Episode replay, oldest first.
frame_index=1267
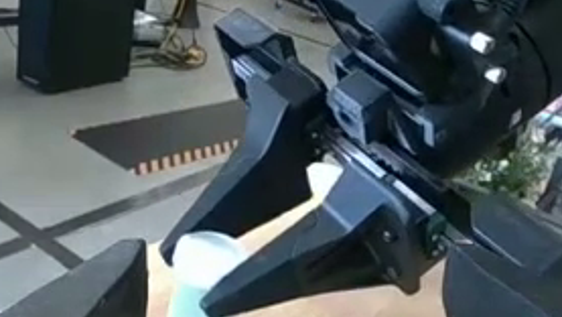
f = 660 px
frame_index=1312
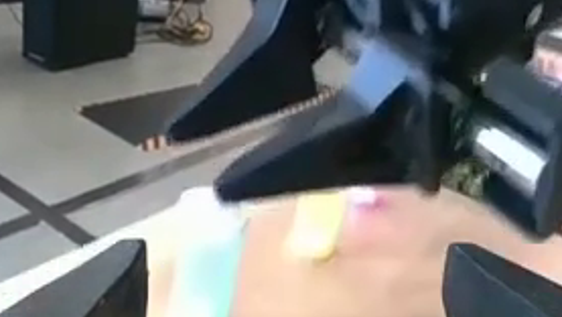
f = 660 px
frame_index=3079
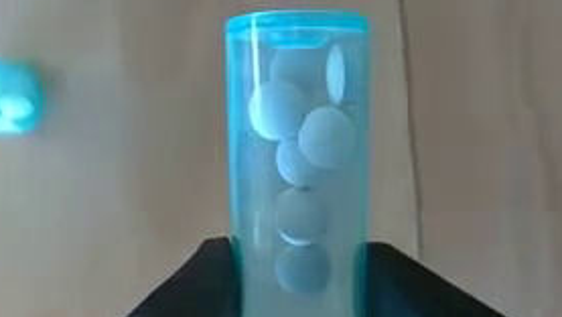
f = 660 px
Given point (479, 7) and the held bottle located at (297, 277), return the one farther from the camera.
point (479, 7)

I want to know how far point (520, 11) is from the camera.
0.29 meters

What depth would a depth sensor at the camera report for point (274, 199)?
0.09 meters

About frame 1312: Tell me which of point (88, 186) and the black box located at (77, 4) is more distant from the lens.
the black box located at (77, 4)

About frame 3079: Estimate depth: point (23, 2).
0.19 meters

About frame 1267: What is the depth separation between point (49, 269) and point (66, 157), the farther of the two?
0.72 meters

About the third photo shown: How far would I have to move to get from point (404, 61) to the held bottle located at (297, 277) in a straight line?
0.23 meters

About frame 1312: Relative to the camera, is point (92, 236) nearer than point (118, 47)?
yes

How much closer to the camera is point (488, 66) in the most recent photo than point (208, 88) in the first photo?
3.52 meters

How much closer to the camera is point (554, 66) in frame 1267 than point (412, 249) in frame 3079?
0.05 meters

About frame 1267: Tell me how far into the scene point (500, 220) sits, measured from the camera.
0.24 meters

